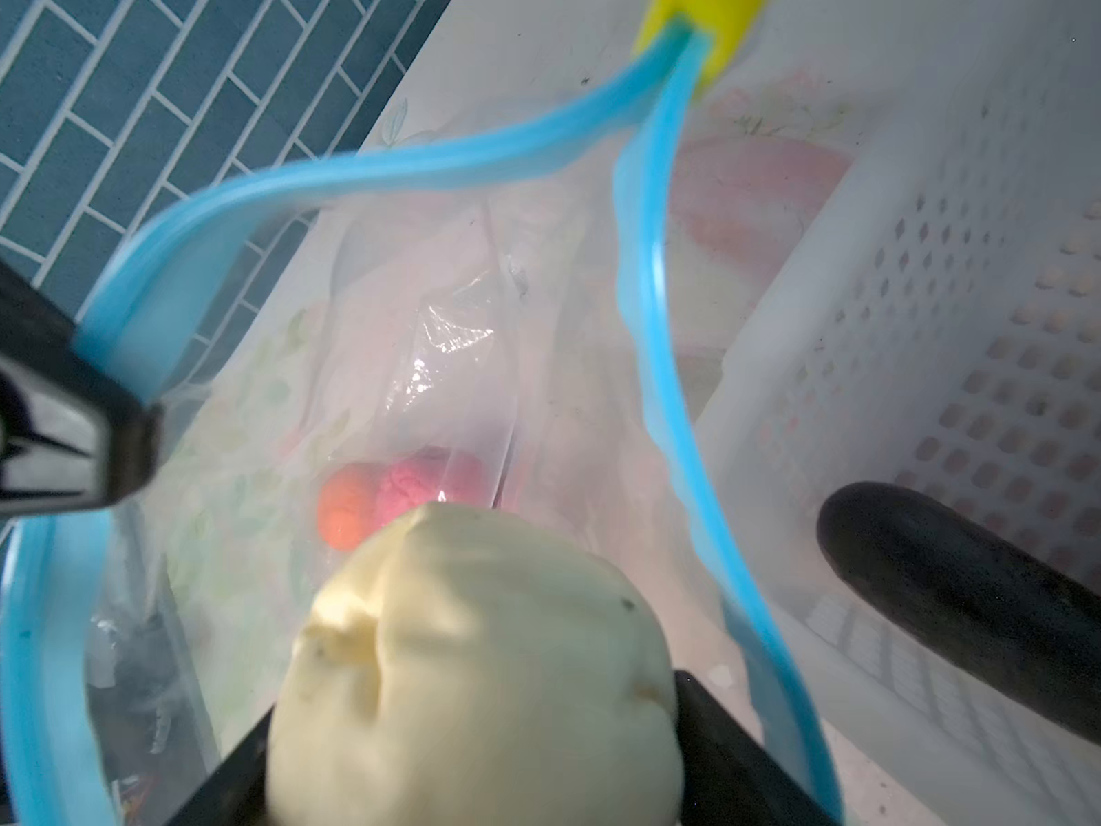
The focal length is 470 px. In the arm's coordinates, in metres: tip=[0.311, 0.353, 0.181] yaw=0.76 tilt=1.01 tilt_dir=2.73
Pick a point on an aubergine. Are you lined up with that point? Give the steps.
Aubergine: at (991, 609)
Going straight down, the gripper lands at: (480, 697)
Error right in the picture: about 0.111 m
Error up in the picture: about 0.018 m
Picture right, in the arm's axes = (cos(yaw), sin(yaw)) = (cos(0.76), sin(0.76)) = (0.725, 0.689)
Picture up, in the arm's axes = (-sin(yaw), cos(yaw)) = (-0.689, 0.725)
Move = error right * picture right + error up * picture up = 0.111 * (0.725, 0.689) + 0.018 * (-0.689, 0.725) = (0.068, 0.090) m
Goal = tip + move = (0.311, 0.353) + (0.068, 0.090) = (0.379, 0.443) m
Length of the move = sqrt(0.068^2 + 0.090^2) = 0.113 m
Lined up (within 0.02 m)? 0.113 >= 0.02, so no
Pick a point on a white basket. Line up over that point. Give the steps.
White basket: at (931, 363)
Going straight down, the gripper lands at: (480, 697)
Error right in the picture: about 0.133 m
Error up in the picture: about 0.114 m
Picture right, in the arm's axes = (cos(yaw), sin(yaw)) = (cos(0.76), sin(0.76)) = (0.725, 0.689)
Picture up, in the arm's axes = (-sin(yaw), cos(yaw)) = (-0.689, 0.725)
Move = error right * picture right + error up * picture up = 0.133 * (0.725, 0.689) + 0.114 * (-0.689, 0.725) = (0.018, 0.174) m
Goal = tip + move = (0.311, 0.353) + (0.018, 0.174) = (0.329, 0.527) m
Length of the move = sqrt(0.018^2 + 0.174^2) = 0.175 m
Lined up before the move (within 0.02 m)? 0.175 >= 0.02, so no
